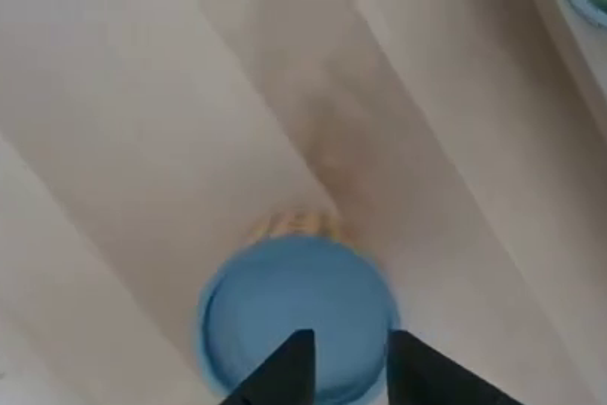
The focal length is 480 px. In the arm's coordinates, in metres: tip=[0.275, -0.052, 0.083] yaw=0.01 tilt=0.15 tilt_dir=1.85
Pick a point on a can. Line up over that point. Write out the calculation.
Can: pixel (298, 282)
Going straight down, the gripper lands at: (351, 291)
Offset right in the picture: about -0.017 m
Offset up in the picture: about 0.003 m
Picture right, in the arm's axes = (cos(yaw), sin(yaw)) = (cos(0.01), sin(0.01)) = (1.000, 0.010)
Picture up, in the arm's axes = (-sin(yaw), cos(yaw)) = (-0.010, 1.000)
Move = offset right * picture right + offset up * picture up = -0.017 * (1.000, 0.010) + 0.003 * (-0.010, 1.000) = (-0.017, 0.003) m
Target = tip + move = (0.275, -0.052) + (-0.017, 0.003) = (0.258, -0.049) m
Distance to move = sqrt((-0.017)^2 + 0.003^2) = 0.017 m
Lined up before the move (within 0.02 m)? 0.017 < 0.02, so yes
